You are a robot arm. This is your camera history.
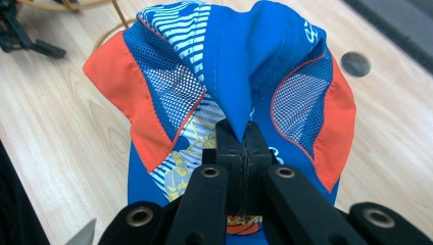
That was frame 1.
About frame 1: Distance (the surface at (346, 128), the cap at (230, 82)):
0.093 m
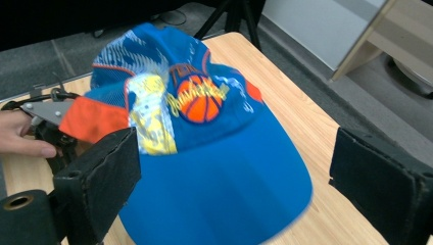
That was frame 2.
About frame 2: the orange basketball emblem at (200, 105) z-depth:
0.150 m
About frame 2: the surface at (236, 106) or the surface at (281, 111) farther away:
The surface at (281, 111)
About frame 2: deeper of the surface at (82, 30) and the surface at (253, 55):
The surface at (82, 30)
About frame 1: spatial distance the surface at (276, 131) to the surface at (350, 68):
0.307 m
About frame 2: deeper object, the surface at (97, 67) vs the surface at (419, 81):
The surface at (419, 81)
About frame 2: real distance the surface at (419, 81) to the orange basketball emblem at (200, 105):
1.921 m
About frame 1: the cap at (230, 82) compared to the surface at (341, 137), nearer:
The cap at (230, 82)
